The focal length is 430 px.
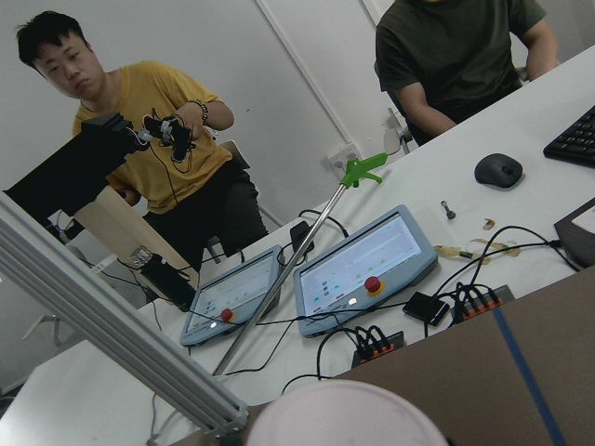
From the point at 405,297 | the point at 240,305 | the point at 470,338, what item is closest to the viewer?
the point at 470,338

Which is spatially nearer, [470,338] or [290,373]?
[470,338]

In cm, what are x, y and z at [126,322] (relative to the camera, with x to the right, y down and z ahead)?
(-20.4, 12.1, 51.1)

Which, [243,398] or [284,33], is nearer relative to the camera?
[243,398]

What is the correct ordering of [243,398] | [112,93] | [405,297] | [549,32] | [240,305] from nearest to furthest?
[405,297], [243,398], [240,305], [549,32], [112,93]

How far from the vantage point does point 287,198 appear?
8.598 ft

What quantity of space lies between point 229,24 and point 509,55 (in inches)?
52.31

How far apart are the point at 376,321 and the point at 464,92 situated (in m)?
0.92

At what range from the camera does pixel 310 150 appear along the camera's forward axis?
2.46 metres

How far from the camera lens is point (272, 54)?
218.8 centimetres

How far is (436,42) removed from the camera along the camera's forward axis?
1359mm

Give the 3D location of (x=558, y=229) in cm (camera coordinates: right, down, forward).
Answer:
(36.6, 1.2, 60.4)

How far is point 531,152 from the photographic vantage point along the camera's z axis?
862 mm

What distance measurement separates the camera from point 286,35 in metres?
2.14

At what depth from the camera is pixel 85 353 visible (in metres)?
1.46

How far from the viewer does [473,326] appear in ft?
1.72

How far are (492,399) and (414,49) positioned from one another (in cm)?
119.9

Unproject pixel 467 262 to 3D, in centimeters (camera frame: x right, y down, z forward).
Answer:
(29.3, 7.1, 74.8)

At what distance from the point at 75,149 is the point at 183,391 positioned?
2.540 ft

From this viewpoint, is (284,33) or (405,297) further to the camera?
(284,33)

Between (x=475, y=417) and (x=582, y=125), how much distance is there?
63.2 centimetres

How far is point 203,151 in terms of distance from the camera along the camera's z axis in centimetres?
161.9

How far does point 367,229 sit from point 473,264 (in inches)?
10.30
